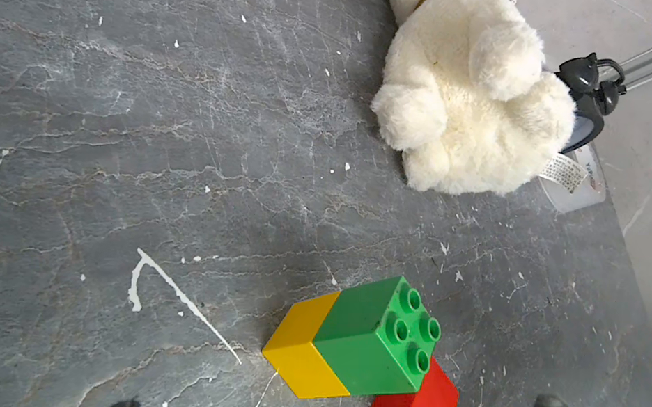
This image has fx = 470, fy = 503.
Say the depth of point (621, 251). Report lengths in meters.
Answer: 0.708 meters.
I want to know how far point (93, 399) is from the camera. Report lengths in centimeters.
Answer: It's roughly 18.6 centimeters from the lens.
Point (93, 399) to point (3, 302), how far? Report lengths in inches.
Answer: Best guess: 1.9 inches.
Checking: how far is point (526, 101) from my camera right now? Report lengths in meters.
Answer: Looks like 0.315 meters.
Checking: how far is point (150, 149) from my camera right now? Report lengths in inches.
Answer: Estimated at 9.1 inches.
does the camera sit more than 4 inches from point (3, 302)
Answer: Yes.
